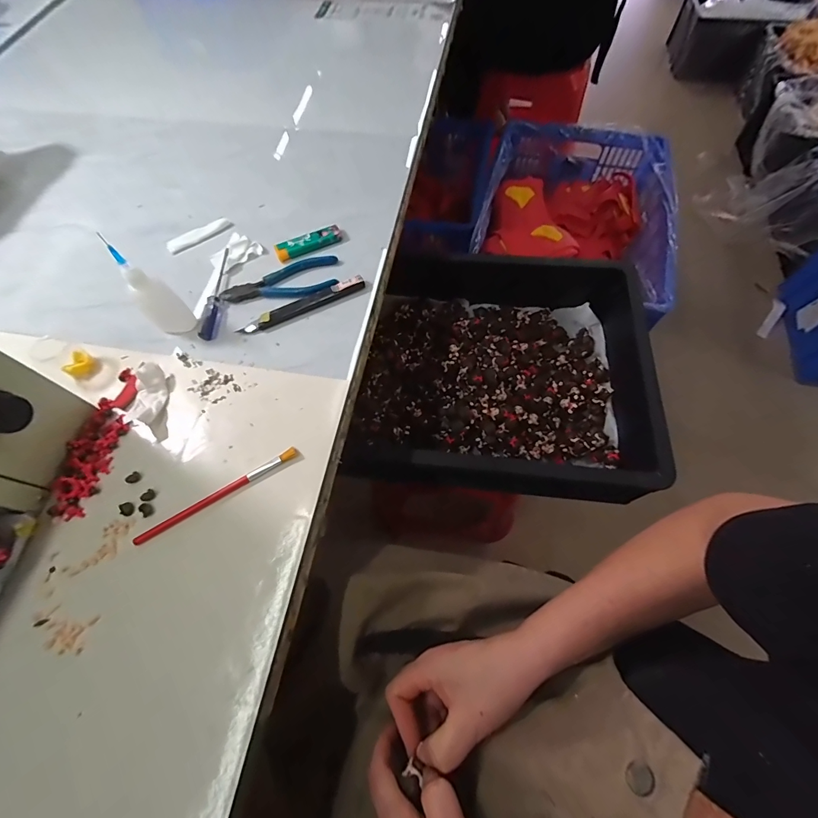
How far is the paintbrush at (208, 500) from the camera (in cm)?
33.1
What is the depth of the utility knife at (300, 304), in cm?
41.5
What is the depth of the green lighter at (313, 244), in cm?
45.3
